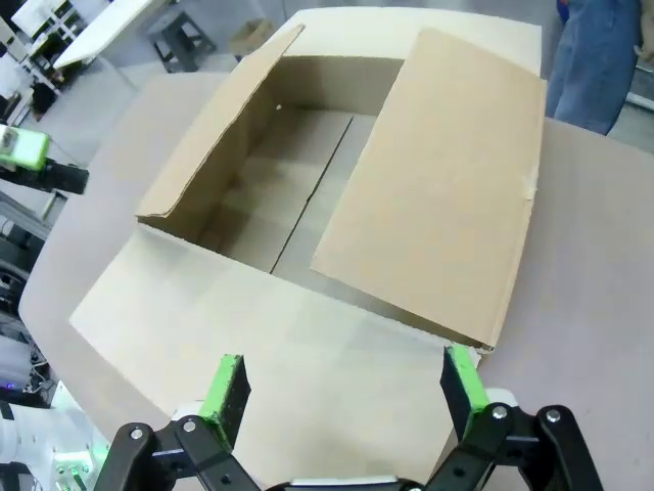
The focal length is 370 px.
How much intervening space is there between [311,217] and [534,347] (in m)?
0.27

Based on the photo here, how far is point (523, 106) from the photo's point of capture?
0.838ft

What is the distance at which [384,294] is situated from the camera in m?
0.21

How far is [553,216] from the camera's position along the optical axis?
1.061 feet

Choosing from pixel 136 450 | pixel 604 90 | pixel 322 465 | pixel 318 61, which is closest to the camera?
pixel 136 450

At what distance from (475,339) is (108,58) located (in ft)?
5.21

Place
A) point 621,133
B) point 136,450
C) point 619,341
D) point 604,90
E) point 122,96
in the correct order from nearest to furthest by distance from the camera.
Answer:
point 136,450 → point 619,341 → point 604,90 → point 621,133 → point 122,96

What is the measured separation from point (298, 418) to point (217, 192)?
31.6 centimetres

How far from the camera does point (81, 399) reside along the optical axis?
1.361ft

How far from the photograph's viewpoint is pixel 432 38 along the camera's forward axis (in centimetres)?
27.4

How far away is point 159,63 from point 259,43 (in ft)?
3.87

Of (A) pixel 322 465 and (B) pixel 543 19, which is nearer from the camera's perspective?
(A) pixel 322 465

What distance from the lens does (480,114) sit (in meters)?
0.25

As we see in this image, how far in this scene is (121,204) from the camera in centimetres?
54.1

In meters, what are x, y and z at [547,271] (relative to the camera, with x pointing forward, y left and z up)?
(0.306, -0.206, -0.017)

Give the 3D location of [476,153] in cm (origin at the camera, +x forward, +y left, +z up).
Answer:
(24.1, -10.5, 7.0)

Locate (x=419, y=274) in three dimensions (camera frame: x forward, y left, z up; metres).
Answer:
(0.216, -0.055, -0.013)

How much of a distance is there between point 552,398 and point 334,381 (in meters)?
0.20

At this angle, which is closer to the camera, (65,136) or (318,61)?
(318,61)

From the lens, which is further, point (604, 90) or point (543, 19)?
point (543, 19)

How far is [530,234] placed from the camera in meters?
0.33

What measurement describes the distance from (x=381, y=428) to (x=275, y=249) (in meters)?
0.25

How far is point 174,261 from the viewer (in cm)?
31.4
